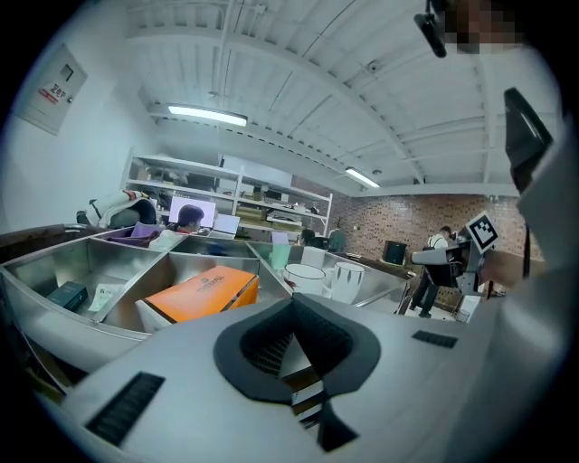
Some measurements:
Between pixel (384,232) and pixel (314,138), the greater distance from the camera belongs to pixel (384,232).
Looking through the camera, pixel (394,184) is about 3.14 m away.
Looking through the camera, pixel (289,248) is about 0.59 m away.
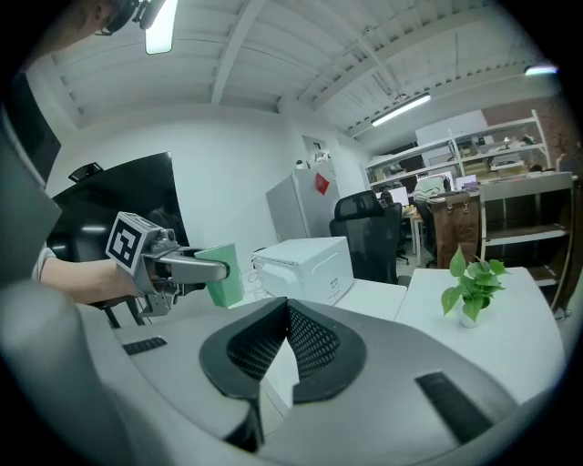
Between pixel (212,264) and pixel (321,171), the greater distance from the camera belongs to pixel (321,171).
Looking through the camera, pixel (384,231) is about 0.78 m away.
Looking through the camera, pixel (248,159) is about 1.39 m away.
